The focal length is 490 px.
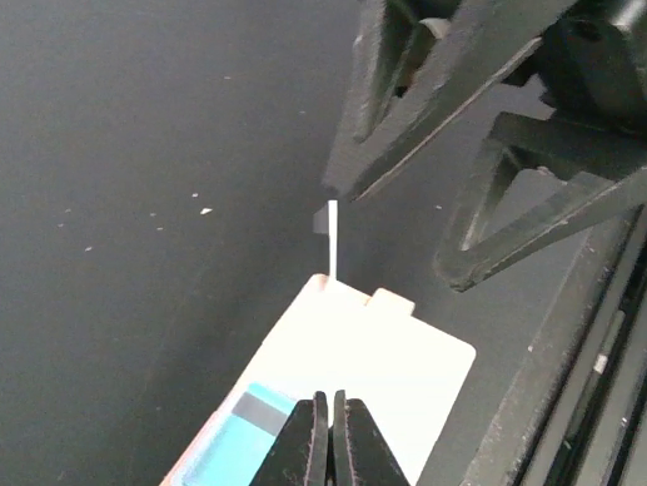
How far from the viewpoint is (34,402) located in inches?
10.17

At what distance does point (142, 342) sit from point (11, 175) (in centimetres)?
18.6

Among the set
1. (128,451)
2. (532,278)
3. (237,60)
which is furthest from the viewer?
(237,60)

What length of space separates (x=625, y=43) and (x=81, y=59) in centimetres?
46.4

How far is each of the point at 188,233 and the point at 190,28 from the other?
0.261 metres

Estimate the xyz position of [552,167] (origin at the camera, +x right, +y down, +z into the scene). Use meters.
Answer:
(0.081, -0.027, 0.173)

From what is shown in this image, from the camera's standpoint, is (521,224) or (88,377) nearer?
(521,224)

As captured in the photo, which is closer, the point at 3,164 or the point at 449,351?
the point at 449,351

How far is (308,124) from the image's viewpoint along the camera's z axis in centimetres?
39.0

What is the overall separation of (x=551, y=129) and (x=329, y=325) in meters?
0.153

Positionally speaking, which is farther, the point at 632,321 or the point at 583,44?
the point at 632,321

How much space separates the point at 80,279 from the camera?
0.306 m

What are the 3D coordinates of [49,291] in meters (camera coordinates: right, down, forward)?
(-0.169, 0.030, 0.301)

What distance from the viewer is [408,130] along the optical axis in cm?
12.3

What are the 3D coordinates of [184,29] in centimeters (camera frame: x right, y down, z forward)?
(-13.6, -20.8, 48.3)

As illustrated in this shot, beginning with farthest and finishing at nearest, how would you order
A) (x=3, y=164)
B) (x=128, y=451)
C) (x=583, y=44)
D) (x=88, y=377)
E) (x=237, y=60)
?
(x=237, y=60), (x=3, y=164), (x=88, y=377), (x=128, y=451), (x=583, y=44)

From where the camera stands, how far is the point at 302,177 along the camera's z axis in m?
0.355

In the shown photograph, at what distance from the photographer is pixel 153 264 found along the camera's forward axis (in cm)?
31.1

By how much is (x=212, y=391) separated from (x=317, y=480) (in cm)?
20.7

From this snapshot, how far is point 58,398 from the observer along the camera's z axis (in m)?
0.259

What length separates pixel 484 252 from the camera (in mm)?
165

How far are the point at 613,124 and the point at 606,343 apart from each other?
168 millimetres

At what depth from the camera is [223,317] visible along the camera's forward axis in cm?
28.7
